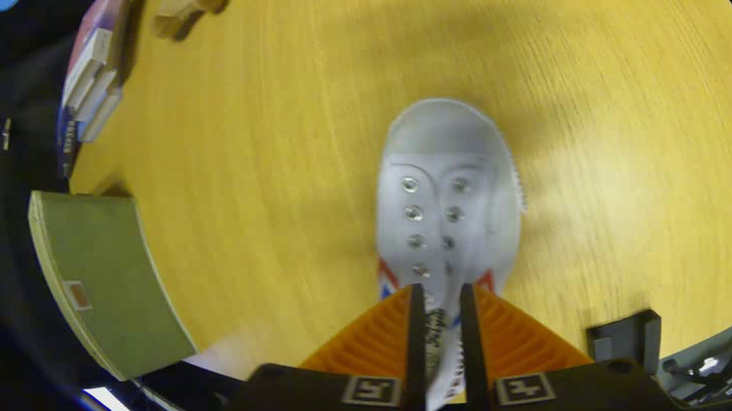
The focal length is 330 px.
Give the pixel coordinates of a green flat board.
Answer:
(105, 278)

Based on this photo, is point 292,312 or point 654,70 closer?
point 654,70

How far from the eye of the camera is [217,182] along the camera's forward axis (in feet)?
1.040

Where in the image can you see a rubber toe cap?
(447,187)

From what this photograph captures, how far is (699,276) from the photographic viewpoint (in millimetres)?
143

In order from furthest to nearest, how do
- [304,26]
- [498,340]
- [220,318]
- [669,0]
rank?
[220,318] > [304,26] > [669,0] > [498,340]

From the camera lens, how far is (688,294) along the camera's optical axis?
14.8 cm

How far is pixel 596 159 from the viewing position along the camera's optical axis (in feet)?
0.563

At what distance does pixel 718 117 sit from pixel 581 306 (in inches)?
7.35

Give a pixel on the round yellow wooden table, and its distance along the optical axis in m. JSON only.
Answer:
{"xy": [597, 66], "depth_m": 0.161}

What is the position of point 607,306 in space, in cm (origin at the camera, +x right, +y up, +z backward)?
(16.0, -9.0, -17.8)

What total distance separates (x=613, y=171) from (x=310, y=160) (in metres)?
0.224

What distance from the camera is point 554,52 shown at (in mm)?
172

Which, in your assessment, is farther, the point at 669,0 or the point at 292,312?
the point at 292,312

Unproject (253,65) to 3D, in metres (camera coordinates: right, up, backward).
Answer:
(-0.117, 0.149, -0.287)

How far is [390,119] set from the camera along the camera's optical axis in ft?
0.751

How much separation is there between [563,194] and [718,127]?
5.38 inches

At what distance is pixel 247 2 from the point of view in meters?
0.292

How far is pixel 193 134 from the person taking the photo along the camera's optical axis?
1.084 ft

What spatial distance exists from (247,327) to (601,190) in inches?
14.30
